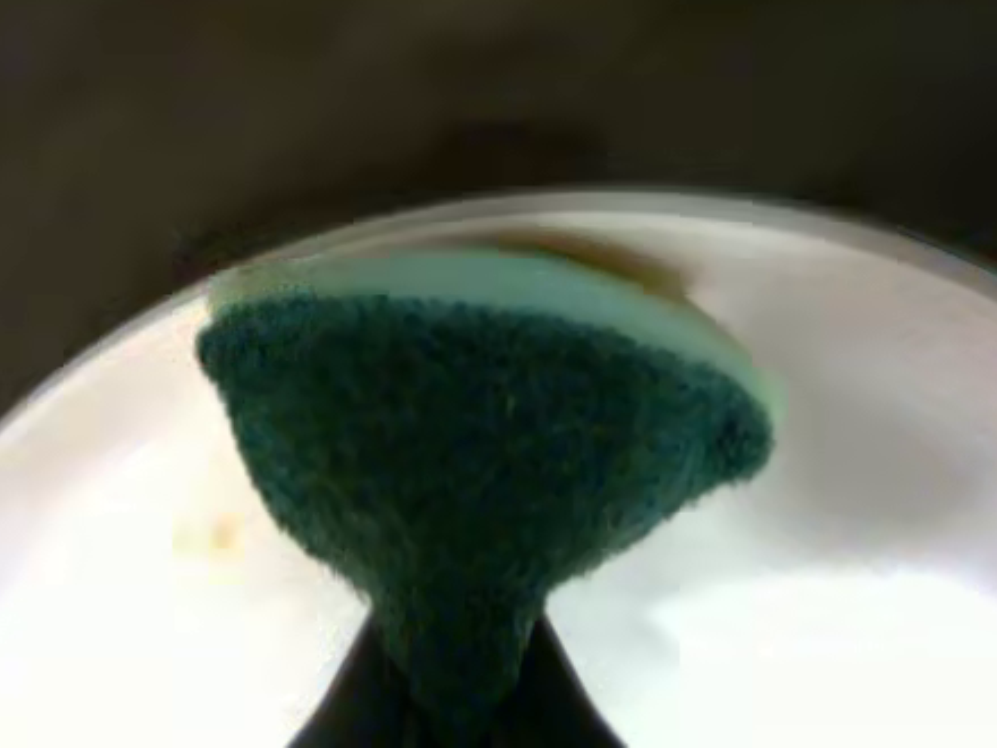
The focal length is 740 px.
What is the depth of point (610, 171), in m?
0.09
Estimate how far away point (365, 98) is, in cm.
9.3
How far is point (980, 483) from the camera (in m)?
0.09
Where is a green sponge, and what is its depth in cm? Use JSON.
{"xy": [490, 406], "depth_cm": 6.6}
